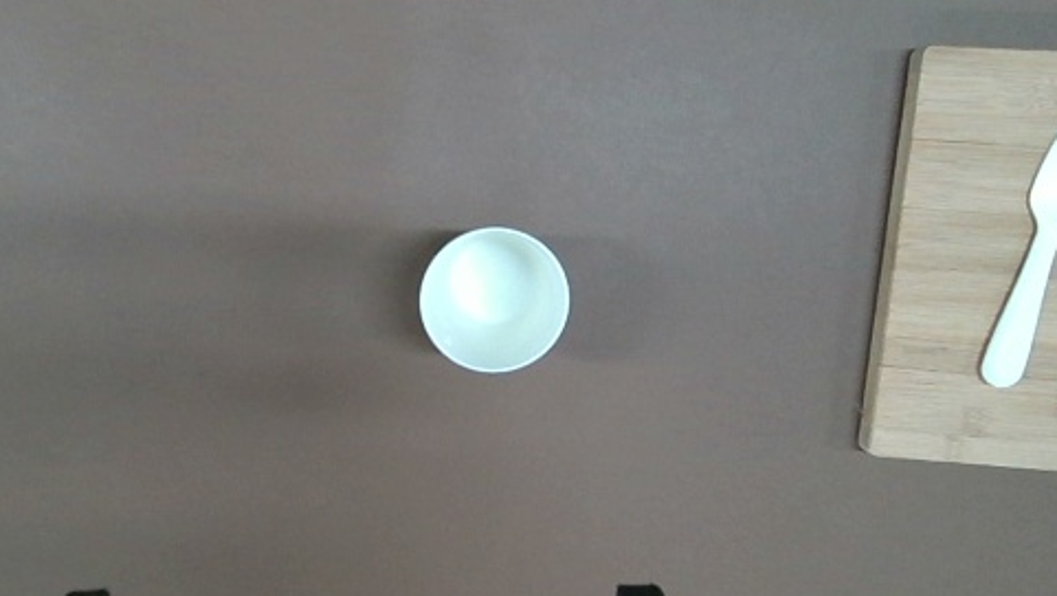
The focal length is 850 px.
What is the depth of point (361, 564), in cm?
54.9
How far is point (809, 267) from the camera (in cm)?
50.1
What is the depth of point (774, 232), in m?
0.500
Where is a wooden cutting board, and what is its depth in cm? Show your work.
Location: (983, 111)
Edge pixels: (988, 462), (1008, 52)
Apparent size = sqrt((1008 - 988)**2 + (462 - 52)**2) = 410 px
True size ~ 23.5 cm
Distance = focal length * true size / apparent size = 850 * 23.5 / 410 = 48.7 cm
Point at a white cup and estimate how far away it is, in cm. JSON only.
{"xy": [495, 298], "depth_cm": 51.6}
